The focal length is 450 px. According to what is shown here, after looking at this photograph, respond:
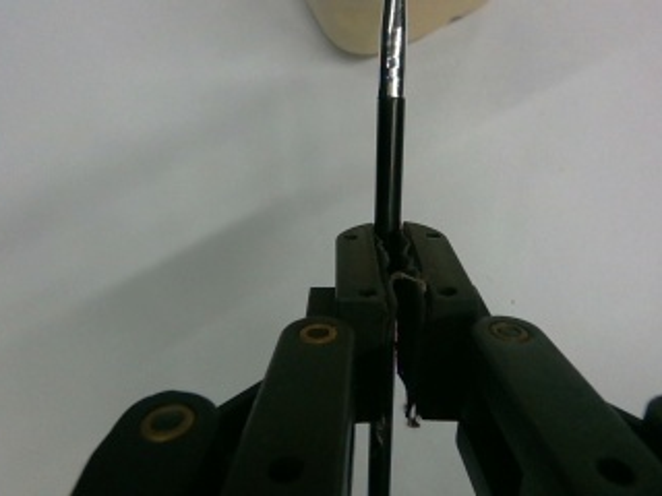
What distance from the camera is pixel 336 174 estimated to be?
7.82 inches

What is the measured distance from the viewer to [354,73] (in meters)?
0.203

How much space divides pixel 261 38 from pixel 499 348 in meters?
0.184

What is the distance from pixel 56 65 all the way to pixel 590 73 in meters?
0.243

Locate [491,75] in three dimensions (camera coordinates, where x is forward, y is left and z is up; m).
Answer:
(0.203, -0.073, 0.079)

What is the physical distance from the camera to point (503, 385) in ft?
0.203

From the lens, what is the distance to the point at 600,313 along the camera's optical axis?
19.4cm

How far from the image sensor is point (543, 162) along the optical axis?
0.199m

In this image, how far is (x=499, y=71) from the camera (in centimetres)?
20.3

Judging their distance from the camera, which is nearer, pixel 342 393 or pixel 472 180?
pixel 342 393

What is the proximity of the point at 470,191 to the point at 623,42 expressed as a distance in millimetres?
103

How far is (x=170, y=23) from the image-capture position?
20.5 centimetres

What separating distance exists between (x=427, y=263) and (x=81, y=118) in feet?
0.593

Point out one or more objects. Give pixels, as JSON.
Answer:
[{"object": "cup", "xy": [352, 19]}]

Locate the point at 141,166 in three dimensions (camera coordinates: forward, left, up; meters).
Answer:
(0.199, 0.083, 0.036)

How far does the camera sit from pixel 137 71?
0.665ft
